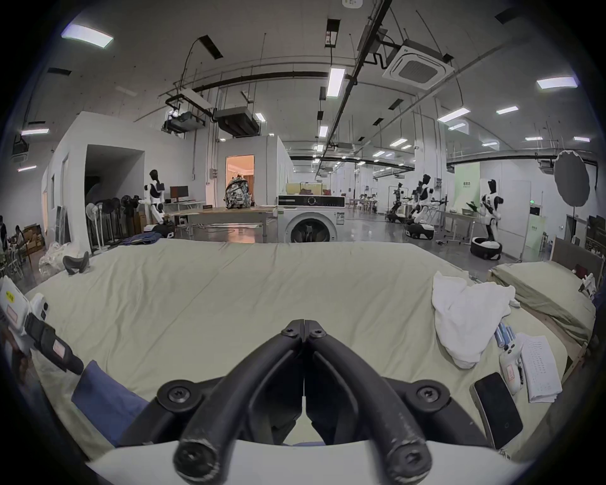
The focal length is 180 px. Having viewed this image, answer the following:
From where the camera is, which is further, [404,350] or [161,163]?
[161,163]

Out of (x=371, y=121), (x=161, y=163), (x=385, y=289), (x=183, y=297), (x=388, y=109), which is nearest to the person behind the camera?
(x=183, y=297)

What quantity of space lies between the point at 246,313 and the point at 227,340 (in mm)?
98

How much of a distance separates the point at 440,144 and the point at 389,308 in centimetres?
753.8

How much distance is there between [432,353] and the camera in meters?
0.248

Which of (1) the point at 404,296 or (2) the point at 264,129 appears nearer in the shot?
(1) the point at 404,296

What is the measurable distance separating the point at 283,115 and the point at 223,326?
900.4 centimetres

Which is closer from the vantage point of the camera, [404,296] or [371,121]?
[404,296]

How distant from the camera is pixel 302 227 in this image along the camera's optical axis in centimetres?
166.0

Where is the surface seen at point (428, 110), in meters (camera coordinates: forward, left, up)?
(4.422, -4.704, 4.947)

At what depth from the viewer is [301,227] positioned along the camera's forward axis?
163.6cm

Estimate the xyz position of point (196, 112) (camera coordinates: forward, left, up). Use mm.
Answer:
(4261, 3556, 4334)

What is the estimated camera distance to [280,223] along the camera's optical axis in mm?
1548

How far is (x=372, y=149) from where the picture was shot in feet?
23.281

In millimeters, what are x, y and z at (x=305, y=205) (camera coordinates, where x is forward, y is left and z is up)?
(1502, -20, 314)

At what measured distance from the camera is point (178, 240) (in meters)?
1.025

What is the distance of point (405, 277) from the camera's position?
57.3 centimetres

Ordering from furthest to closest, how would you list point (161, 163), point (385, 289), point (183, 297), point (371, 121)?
point (371, 121) > point (161, 163) > point (385, 289) > point (183, 297)

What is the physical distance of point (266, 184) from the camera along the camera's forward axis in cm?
619.9

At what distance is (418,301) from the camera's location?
42.4 cm

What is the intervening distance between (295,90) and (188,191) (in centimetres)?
555.6

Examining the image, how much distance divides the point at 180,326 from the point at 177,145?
6682mm

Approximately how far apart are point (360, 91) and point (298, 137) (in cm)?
347.5
